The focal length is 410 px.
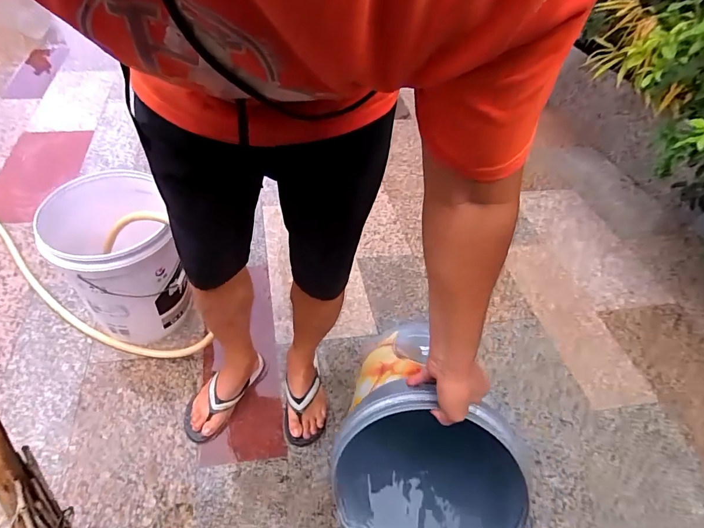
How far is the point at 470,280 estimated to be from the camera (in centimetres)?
47.0

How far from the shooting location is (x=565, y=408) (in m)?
1.12

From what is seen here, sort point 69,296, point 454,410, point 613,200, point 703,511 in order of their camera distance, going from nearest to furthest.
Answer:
point 454,410, point 703,511, point 69,296, point 613,200

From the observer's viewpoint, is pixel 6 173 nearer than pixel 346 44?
No

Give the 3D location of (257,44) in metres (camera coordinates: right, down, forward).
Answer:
(-0.066, -0.152, 0.277)

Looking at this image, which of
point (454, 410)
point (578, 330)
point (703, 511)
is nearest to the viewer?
point (454, 410)

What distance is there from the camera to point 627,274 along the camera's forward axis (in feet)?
4.89

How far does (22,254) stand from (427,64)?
57.48 inches

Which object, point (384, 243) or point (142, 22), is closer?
point (142, 22)

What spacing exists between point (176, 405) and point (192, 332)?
0.696 ft

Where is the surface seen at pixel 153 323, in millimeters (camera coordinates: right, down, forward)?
(-530, 160, 1040)

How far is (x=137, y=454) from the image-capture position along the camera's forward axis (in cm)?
89.2

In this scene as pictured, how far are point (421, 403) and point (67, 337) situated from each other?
98.4 centimetres

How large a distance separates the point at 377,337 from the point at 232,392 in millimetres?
436

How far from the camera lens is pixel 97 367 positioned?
1.01 meters

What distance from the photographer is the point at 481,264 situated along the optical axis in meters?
0.46

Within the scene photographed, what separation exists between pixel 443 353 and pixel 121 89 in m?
2.08

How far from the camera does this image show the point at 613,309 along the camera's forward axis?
4.490 ft

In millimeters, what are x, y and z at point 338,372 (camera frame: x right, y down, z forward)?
(-40, 292, 1105)

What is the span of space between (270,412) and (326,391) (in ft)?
0.50

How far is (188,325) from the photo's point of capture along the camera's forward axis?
1123mm

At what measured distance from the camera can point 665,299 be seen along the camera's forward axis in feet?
4.62

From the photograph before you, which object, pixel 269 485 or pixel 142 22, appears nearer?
pixel 142 22
